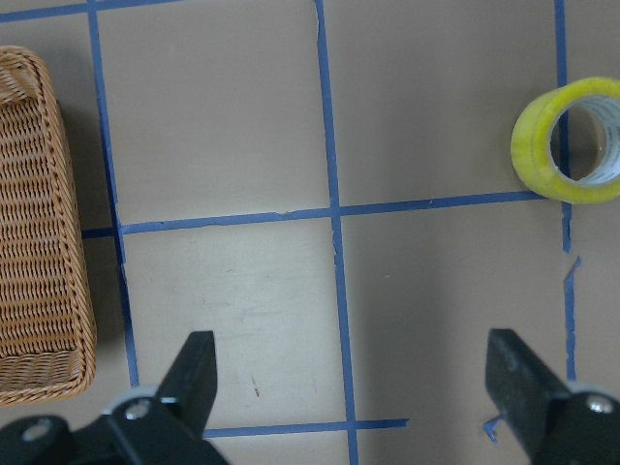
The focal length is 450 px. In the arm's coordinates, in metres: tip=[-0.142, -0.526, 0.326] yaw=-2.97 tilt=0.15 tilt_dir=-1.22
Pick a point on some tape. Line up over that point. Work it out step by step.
Tape: pixel (595, 94)
Where the gripper would land: (344, 248)
Gap right in the image ≈ 0.227 m
Gap up in the image ≈ 0.143 m
Image right, in the arm's axes = (cos(yaw), sin(yaw)) = (cos(-2.97), sin(-2.97)) = (-0.985, -0.171)
Image up, in the arm's axes = (-sin(yaw), cos(yaw)) = (0.171, -0.985)
Move = gap right * image right + gap up * image up = 0.227 * (-0.985, -0.171) + 0.143 * (0.171, -0.985) = (-0.199, -0.180) m
New position = tip + move = (-0.142, -0.526) + (-0.199, -0.180) = (-0.341, -0.706) m
Distance to move = sqrt((-0.199)^2 + (-0.180)^2) = 0.268 m
Lined up before the move (within 0.02 m)? 0.268 >= 0.02, so no
